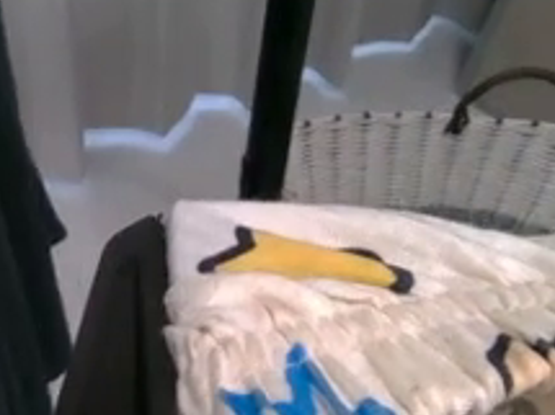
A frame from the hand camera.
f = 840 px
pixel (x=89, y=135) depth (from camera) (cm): 154
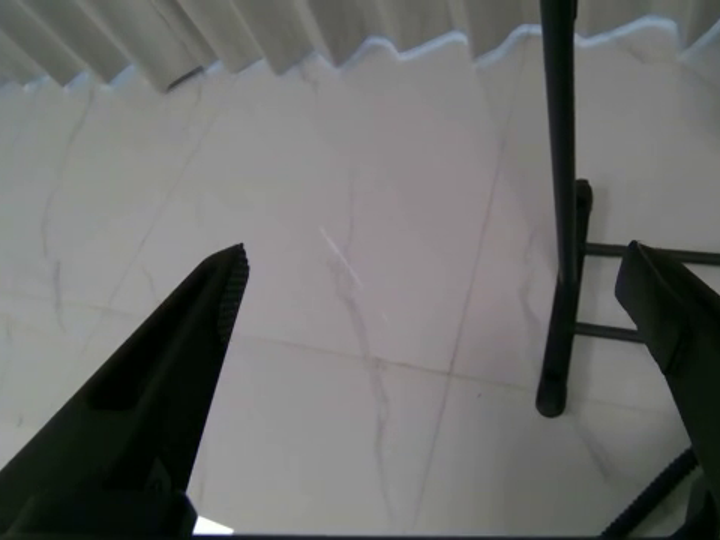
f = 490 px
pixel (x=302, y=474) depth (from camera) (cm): 78
